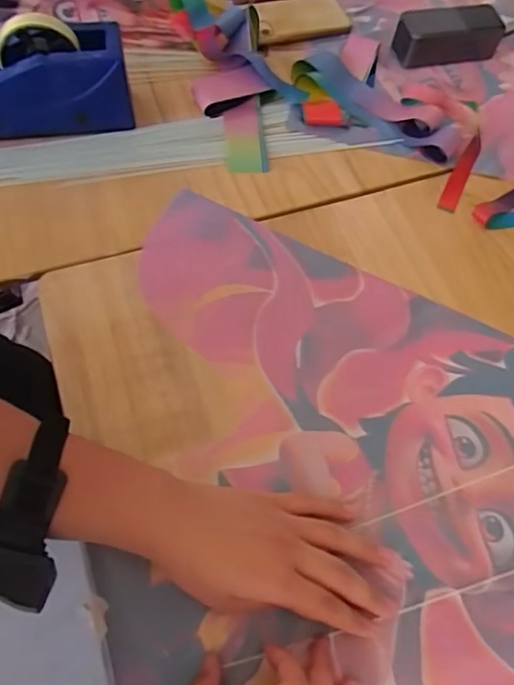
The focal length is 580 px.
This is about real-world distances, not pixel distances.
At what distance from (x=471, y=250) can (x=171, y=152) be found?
343 mm

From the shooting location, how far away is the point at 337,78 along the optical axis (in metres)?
0.679

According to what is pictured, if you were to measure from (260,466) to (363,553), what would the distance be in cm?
10.4

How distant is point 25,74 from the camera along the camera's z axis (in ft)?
1.818

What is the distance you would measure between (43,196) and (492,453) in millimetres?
508

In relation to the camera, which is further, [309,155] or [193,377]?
[309,155]

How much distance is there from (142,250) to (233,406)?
18.7 cm

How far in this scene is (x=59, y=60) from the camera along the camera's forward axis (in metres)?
0.550

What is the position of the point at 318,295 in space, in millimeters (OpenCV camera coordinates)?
(61, -48, 579)

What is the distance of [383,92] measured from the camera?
697mm

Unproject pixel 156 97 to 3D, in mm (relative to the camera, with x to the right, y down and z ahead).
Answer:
(-120, -294, 672)

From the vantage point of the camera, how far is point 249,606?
0.428m

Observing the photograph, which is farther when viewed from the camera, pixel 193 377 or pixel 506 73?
pixel 506 73

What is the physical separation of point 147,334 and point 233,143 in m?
0.255

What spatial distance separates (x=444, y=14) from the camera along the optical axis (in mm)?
709

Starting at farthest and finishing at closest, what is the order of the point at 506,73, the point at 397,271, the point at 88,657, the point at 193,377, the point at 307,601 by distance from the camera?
the point at 88,657 > the point at 506,73 > the point at 397,271 > the point at 193,377 > the point at 307,601

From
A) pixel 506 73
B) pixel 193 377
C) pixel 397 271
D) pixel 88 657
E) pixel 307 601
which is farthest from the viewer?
pixel 88 657

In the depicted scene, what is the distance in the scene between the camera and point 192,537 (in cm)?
41.9

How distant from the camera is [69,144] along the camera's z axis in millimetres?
627

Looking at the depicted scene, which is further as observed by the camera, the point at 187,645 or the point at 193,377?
the point at 193,377

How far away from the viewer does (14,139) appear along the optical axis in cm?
61.9

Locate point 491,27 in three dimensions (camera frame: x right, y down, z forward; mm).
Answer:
(291, -390, 692)

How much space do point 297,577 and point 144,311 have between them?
27.0 cm
